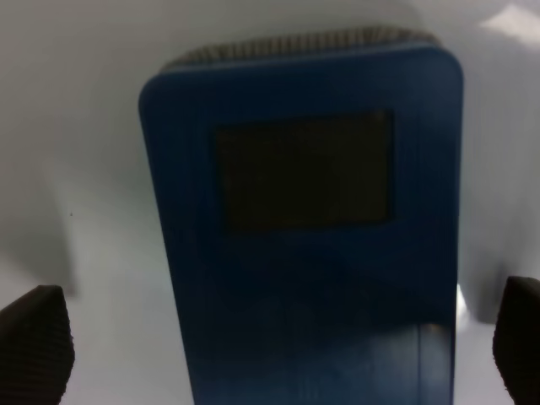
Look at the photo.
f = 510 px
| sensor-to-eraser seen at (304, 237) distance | 9.5 cm. |
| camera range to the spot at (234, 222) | 9.5 cm. |
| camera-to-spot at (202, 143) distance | 9.0 cm. |
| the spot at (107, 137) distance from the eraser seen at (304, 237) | 5.4 cm. |
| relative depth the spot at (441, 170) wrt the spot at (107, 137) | -2.8 cm. |
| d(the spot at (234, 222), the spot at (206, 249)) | 0.8 cm. |
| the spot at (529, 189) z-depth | 11.3 cm. |
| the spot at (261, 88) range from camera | 8.6 cm. |
